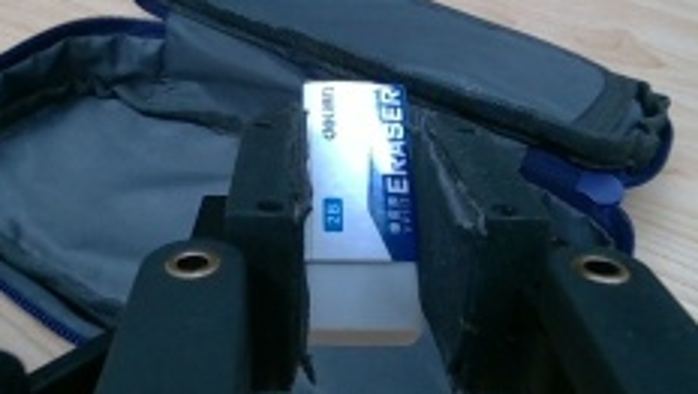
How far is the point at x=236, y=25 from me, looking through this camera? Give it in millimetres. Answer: That's 241 millimetres.
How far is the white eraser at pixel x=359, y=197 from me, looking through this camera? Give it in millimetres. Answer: That's 101 millimetres.
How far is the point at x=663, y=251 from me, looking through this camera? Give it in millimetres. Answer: That's 235 millimetres.
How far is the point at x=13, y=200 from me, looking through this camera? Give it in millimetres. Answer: That's 217 millimetres.
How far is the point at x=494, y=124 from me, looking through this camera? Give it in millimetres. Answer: That's 207 millimetres.
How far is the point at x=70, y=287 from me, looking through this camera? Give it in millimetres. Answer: That's 193 millimetres.
